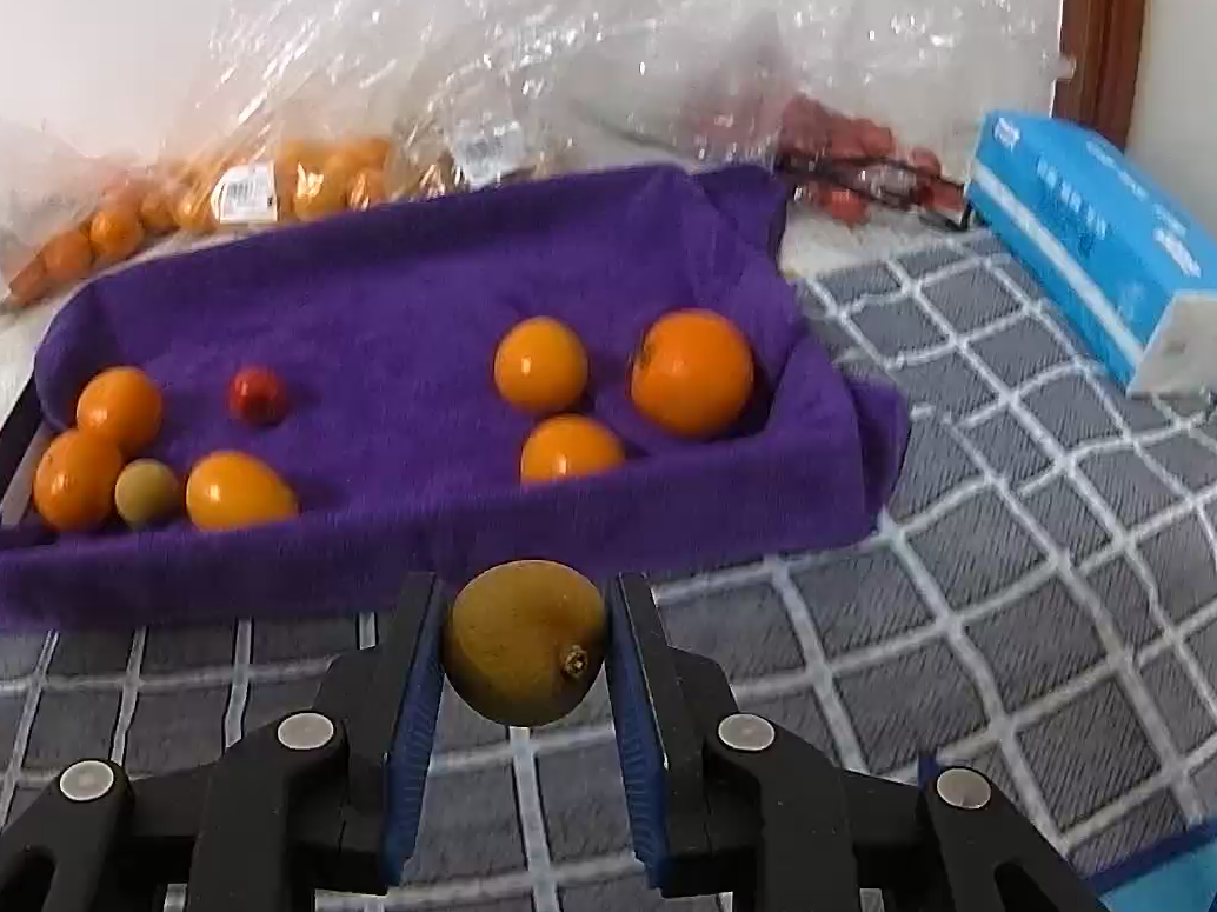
Q1. Nearer to camera: the small red fruit at x=260, y=398, or the larger orange at x=691, y=371? Tell me briefly.
A1. the larger orange

Q2. Tell me how far into the scene the small yellow fruit at x=521, y=641 sits, measured from the camera. Measure in cm. A rough figure will do. Tell me briefly.
A2. Around 10 cm.

Q3. What's the larger orange at x=691, y=371's width, in cm? A rough figure will do. Tell me briefly.
A3. I'd put it at 4 cm.

